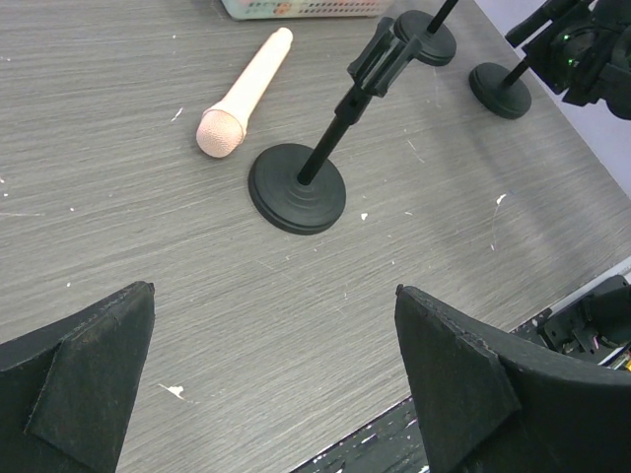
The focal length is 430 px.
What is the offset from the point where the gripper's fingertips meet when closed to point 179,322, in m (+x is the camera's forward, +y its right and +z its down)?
(0.219, -0.105, 0.058)

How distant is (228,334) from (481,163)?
45.2 cm

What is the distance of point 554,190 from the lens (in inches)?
26.65

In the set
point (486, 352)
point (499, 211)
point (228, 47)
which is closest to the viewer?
point (486, 352)

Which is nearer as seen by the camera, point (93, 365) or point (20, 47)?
point (93, 365)

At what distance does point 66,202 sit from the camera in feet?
1.221

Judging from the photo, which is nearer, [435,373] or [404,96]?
[435,373]

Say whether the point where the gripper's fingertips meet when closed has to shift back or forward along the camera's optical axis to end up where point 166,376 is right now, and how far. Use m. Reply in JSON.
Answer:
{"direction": "forward", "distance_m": 0.195}

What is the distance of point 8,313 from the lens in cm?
31.6

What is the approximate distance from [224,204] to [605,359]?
1.633ft

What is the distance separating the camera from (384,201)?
0.528 m

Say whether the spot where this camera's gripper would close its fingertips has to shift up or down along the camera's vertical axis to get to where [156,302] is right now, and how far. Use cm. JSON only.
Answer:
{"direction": "down", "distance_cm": 3.9}

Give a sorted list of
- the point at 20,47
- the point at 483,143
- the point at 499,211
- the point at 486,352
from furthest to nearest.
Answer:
1. the point at 483,143
2. the point at 499,211
3. the point at 20,47
4. the point at 486,352

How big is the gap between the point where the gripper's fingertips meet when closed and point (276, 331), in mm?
262

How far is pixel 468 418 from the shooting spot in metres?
0.094

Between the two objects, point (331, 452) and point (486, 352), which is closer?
point (486, 352)

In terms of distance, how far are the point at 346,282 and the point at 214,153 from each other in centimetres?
19.5

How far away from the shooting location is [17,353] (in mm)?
77

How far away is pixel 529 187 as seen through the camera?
65.6 centimetres

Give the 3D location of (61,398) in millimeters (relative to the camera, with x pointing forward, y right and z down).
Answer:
(81, -51, 33)

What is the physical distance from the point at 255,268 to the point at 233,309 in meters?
0.049

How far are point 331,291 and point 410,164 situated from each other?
0.753 feet

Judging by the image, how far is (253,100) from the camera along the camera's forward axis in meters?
0.473

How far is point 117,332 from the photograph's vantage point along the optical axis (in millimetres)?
110

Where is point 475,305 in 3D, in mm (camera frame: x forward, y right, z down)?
(511, 185, 81)

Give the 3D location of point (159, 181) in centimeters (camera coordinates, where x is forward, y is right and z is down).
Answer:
(41.9, -15.8, -5.5)

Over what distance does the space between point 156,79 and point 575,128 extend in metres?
0.716
